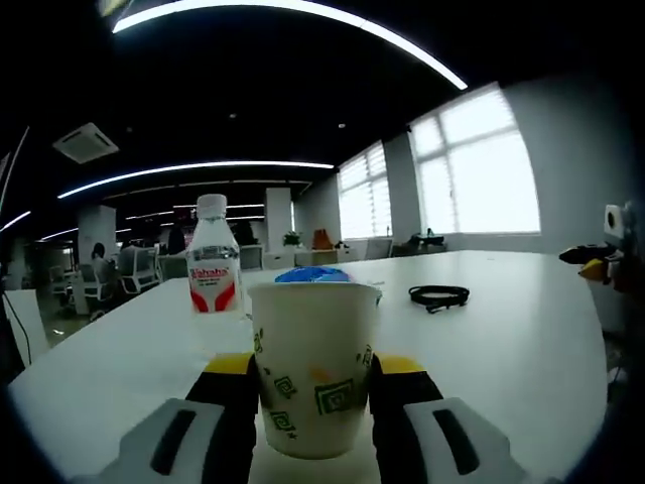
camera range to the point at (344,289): 8.8 centimeters
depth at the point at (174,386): 14.1 centimeters
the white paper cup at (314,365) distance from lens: 8.0 centimeters
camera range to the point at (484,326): 22.2 centimeters
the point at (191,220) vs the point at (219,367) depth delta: 311.9 centimeters
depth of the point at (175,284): 71.1 centimeters
